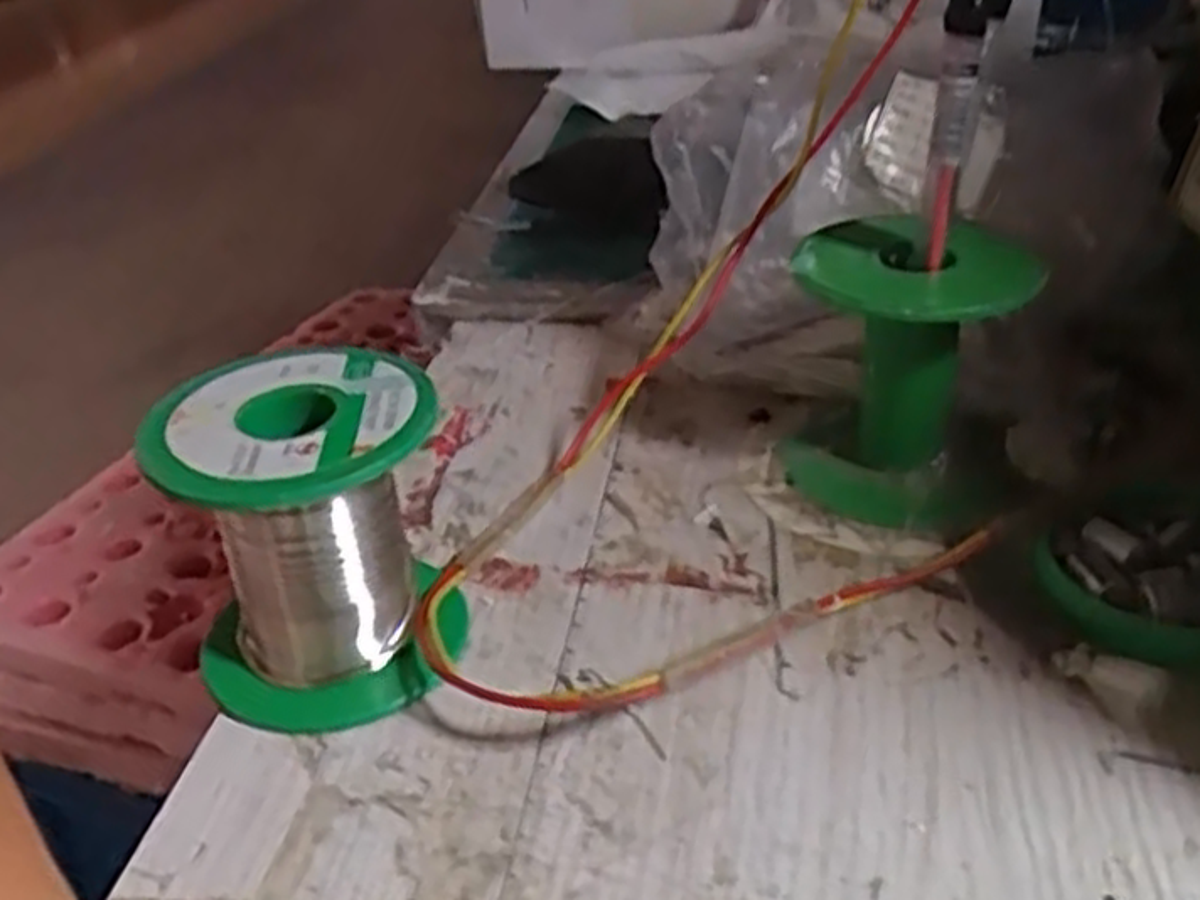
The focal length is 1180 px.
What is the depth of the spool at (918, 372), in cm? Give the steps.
Edges: (912, 215), (912, 528)
True size ≈ 9.2 cm
Size in pixels = 528 - 215 = 313 px
Depth = focal length × true size / size in pixels = 1180 × 9.2 / 313 = 34.7 cm
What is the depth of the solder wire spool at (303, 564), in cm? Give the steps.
Edges: (284, 350), (284, 733)
True size ≈ 9.5 cm
Size in pixels = 733 - 350 = 383 px
Depth = focal length × true size / size in pixels = 1180 × 9.5 / 383 = 29.3 cm
